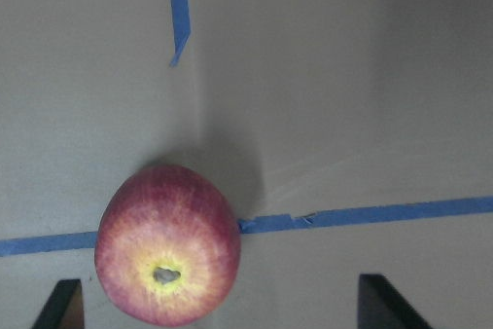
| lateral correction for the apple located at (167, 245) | Left. |
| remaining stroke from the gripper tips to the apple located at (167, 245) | 3.9 cm. |
